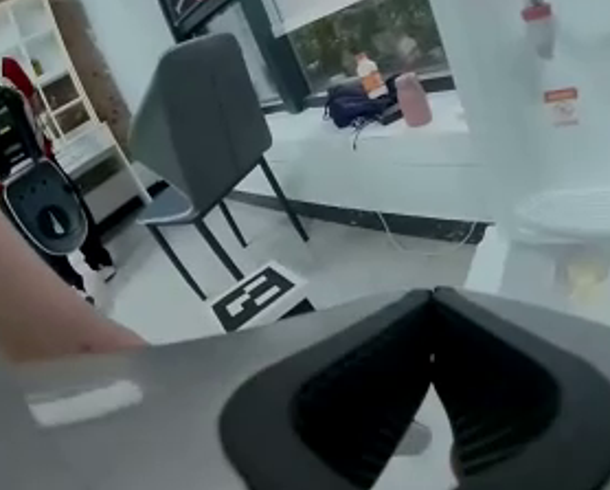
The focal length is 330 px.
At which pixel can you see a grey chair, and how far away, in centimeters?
(205,137), 89.4 centimeters

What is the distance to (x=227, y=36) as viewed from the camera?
841 millimetres

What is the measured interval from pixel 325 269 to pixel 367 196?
0.294m

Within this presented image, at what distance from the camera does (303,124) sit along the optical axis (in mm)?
1293

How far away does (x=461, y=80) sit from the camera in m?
0.262

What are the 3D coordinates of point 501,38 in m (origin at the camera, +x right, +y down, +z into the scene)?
(0.168, -0.180, 0.220)

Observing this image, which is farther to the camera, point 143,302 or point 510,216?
point 143,302

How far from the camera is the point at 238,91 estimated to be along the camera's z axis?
0.948 metres

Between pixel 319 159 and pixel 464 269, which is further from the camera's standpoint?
pixel 319 159

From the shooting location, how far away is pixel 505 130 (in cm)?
27.9

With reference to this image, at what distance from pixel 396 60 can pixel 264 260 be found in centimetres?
95.0

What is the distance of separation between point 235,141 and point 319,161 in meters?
0.290

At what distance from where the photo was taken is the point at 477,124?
0.285m

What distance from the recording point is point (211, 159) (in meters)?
0.940

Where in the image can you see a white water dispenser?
(597, 1)

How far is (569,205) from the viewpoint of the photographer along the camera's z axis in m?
0.284

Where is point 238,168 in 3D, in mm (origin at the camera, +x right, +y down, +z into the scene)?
(-209, -224, 1043)

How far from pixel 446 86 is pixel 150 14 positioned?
2.058 m

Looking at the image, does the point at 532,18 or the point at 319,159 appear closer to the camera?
the point at 532,18
